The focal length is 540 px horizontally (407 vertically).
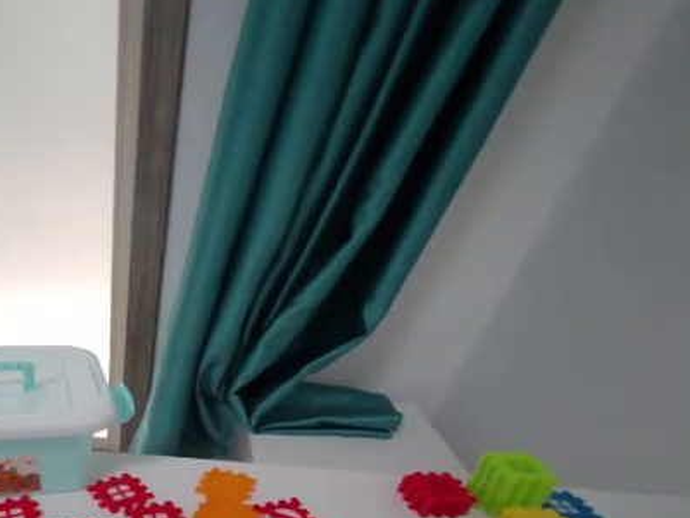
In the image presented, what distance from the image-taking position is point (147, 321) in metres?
1.056

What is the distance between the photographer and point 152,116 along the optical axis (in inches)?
36.35

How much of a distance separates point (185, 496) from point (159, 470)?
0.053 meters

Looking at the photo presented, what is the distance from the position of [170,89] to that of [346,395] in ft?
2.668

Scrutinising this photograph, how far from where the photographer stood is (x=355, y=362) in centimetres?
120.9

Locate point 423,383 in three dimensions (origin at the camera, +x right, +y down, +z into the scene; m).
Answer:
(0.179, 0.356, 1.255)

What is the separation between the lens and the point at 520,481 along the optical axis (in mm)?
525

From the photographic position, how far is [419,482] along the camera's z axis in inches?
20.50

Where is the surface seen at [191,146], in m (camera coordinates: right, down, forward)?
(-0.259, -0.254, 0.992)

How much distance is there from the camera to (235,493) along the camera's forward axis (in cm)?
46.1

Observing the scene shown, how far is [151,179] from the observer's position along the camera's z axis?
951mm

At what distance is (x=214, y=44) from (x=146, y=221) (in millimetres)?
346

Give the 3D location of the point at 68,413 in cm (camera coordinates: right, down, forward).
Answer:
(-22.1, 16.1, 39.3)

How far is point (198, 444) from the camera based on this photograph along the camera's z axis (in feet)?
3.871

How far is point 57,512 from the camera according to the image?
37.3 cm
